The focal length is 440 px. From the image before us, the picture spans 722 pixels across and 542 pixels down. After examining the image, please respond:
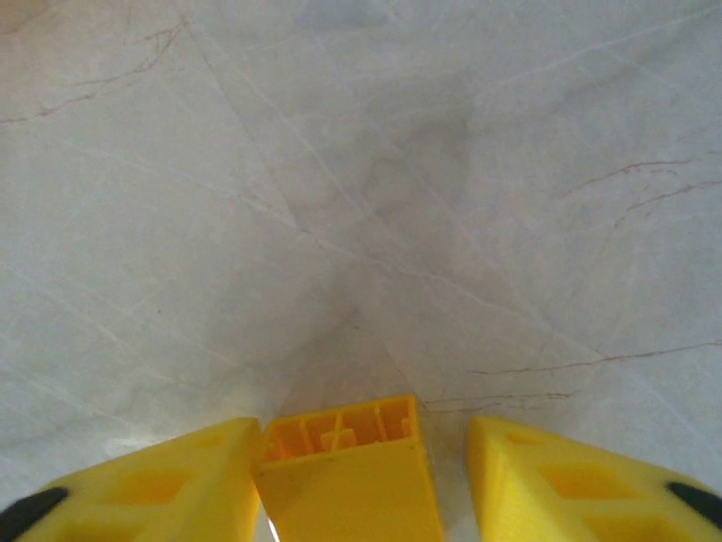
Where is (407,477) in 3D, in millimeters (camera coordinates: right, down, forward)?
(10, 38, 81)

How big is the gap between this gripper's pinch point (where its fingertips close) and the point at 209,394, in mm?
34

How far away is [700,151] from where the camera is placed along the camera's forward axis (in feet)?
0.247

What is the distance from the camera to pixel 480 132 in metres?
0.076

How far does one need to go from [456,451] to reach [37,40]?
4.37 inches

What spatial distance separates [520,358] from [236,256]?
0.059 m

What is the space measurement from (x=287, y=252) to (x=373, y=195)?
20mm

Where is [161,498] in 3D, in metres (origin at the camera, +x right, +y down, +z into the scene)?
(-0.032, 0.037, 0.072)

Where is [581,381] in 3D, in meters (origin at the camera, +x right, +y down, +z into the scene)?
(0.045, 0.022, 0.088)

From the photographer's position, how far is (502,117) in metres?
0.076

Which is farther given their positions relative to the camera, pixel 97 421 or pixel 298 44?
pixel 97 421

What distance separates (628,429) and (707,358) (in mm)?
21

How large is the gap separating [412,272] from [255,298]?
1.22 inches

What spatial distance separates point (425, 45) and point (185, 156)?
46mm

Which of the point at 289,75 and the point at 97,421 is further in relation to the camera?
the point at 97,421

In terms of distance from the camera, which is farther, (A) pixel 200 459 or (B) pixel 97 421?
(B) pixel 97 421

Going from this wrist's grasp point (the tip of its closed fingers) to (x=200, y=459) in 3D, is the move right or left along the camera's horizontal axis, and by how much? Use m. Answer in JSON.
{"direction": "left", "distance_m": 0.027}

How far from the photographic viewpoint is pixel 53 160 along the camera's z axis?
82 millimetres

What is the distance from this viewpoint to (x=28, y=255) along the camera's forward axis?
8.7 centimetres

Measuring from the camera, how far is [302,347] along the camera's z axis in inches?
3.52

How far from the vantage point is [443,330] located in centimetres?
8.7

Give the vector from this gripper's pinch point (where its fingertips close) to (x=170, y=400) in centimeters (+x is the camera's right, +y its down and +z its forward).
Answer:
(-4.1, -0.8, 0.2)

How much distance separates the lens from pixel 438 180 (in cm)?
7.9

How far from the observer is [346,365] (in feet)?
0.296
